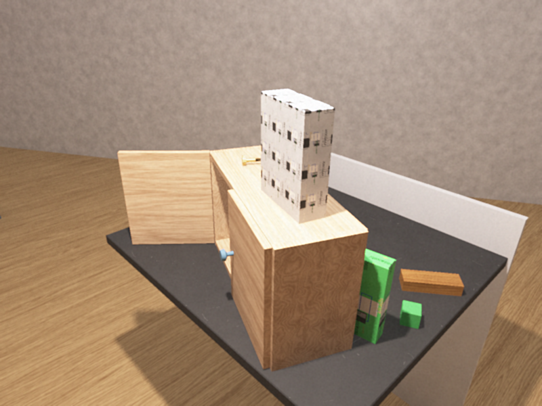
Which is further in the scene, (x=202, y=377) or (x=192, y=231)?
(x=202, y=377)

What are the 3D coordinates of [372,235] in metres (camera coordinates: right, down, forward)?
(0.310, 0.101, 1.249)

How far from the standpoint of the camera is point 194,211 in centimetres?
114.4

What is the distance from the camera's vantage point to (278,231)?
71.7cm

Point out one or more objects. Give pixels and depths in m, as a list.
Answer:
- block (431, 282): 1.001 m
- cube (410, 314): 0.889 m
- box (296, 153): 0.695 m

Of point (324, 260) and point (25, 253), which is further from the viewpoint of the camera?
point (25, 253)

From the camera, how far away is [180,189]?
43.75 inches

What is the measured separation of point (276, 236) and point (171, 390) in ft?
4.117

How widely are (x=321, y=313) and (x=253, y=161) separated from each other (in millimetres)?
402

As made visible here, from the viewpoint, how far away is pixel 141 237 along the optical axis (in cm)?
117.3

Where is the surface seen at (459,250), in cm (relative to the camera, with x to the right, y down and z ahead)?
(54.5, 13.8, 118.3)

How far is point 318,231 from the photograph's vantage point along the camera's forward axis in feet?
2.352

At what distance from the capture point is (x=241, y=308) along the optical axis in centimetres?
90.4

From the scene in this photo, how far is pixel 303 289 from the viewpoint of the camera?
72.5cm

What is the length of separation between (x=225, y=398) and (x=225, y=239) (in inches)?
31.61

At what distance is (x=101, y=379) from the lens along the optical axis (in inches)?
66.68

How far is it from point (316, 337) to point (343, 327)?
0.195 ft

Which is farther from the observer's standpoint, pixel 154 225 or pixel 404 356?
pixel 154 225
